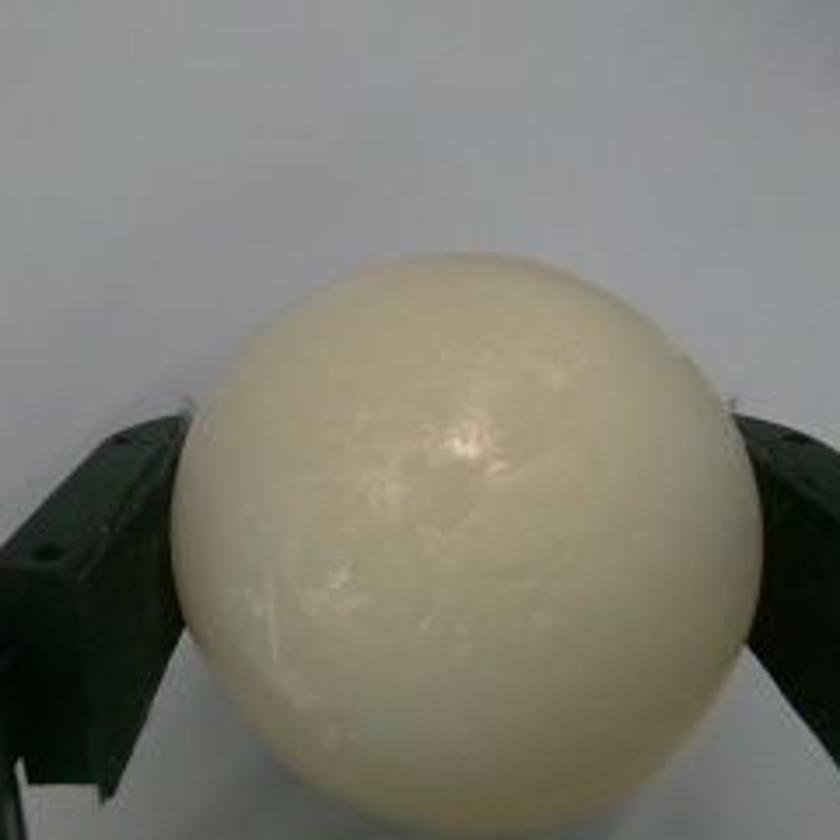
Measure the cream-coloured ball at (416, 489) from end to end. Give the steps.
Real size ≈ 6.0 cm
Endpoints: (259, 332), (674, 748)
Size in pixels = √((674 - 259)² + (748 - 332)²) = 588 px
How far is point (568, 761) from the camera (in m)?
0.07
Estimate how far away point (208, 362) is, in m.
0.15
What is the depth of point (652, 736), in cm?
6.9
